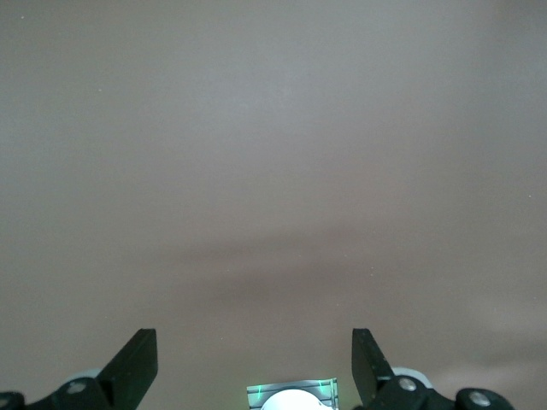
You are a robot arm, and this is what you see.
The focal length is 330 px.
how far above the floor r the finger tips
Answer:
About 48.3 cm
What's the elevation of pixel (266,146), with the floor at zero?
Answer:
About 0.0 cm
